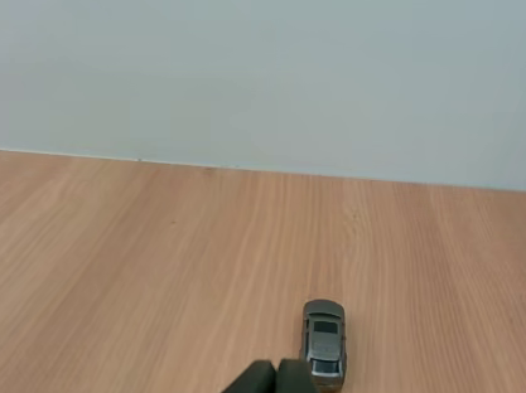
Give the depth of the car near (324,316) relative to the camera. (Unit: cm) 29.6
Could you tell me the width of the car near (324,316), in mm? 24
